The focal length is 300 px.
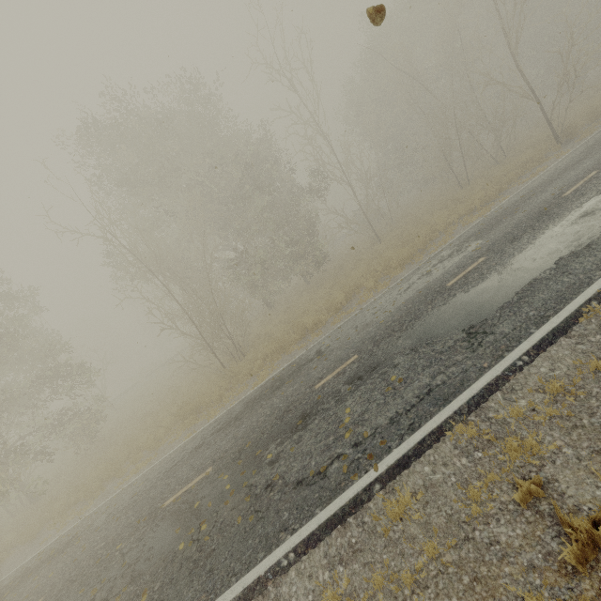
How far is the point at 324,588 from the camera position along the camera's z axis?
13.1 feet

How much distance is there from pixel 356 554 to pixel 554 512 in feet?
8.13

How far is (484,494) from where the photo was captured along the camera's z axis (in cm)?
383

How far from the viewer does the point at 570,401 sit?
13.7 feet

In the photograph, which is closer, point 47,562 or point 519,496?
point 519,496

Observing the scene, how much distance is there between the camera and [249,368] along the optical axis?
577 inches

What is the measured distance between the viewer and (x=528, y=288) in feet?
21.7

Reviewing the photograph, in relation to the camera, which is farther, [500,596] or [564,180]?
[564,180]

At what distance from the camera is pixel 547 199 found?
10180mm

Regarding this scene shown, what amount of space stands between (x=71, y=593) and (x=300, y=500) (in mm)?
6370

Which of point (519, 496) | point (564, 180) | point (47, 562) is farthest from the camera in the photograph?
point (564, 180)

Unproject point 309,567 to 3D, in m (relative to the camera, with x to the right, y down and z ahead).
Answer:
(0.13, 3.86, 4.34)

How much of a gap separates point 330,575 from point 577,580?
2777 mm

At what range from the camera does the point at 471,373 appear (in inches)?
217

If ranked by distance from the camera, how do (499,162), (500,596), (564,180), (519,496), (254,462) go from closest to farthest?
(500,596)
(519,496)
(254,462)
(564,180)
(499,162)

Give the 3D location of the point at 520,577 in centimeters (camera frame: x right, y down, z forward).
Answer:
(219, 275, 299)

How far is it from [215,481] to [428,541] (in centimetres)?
537

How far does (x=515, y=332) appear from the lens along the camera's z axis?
574cm

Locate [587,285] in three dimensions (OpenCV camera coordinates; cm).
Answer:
(543, -28, 569)

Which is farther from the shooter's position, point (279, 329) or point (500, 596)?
point (279, 329)

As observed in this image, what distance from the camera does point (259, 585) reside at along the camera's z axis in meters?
4.49

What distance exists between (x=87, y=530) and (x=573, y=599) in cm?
1231
